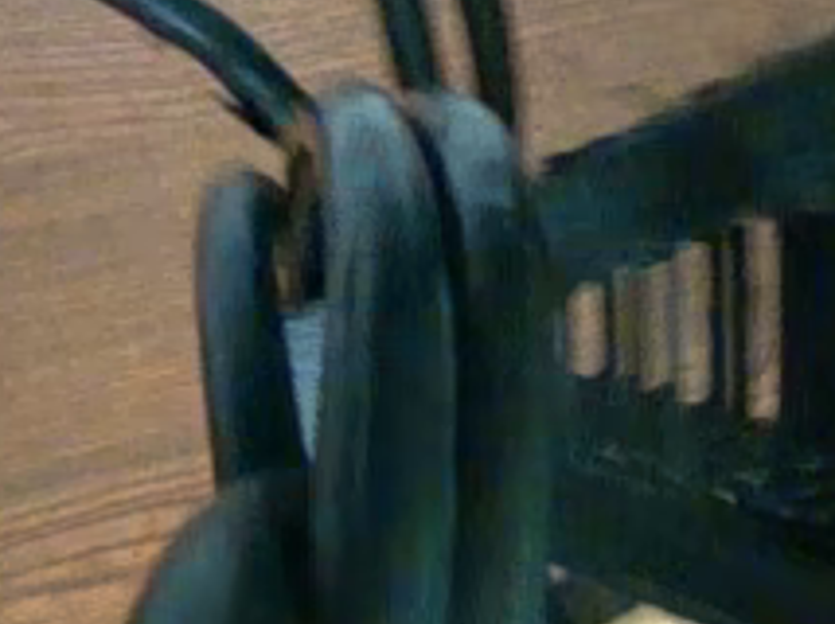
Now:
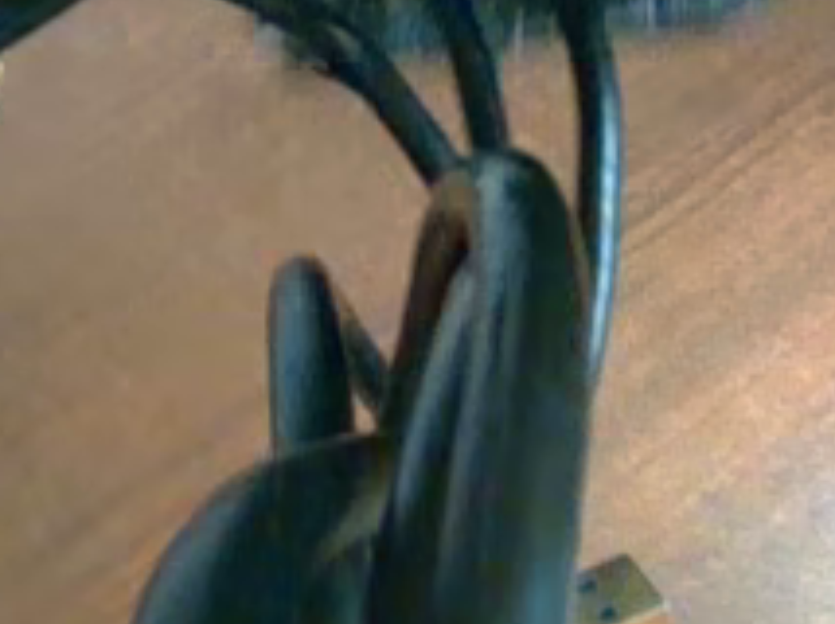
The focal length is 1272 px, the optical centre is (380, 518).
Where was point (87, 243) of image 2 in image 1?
[142, 192]
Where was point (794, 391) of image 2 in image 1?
hidden
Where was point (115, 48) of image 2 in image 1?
[245, 5]
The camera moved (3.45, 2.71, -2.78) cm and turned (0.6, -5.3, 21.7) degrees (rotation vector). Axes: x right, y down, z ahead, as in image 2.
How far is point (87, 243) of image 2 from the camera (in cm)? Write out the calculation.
Same point in image 1: (142, 192)
Lens distortion: small
Corrected for the turn = (142, 192) rotated by (-0.6, 5.3, -21.7) degrees = (161, 298)
Shift in x = 161 - 87 = 74 px
Pixels from centre = 161 - 380 = -219 px
Depth = (focal length * move right - pixels from centre * move ahead) / shift = (1272 * 3.45 - (-219) * (-2.78)) / 74 = (4388.4 - 608.82) / 74 = 3779.58 / 74 = 51.1 cm
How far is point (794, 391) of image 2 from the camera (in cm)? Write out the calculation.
Same point in image 1: hidden, so can't triangulate
Estimated depth: about 50.9 cm
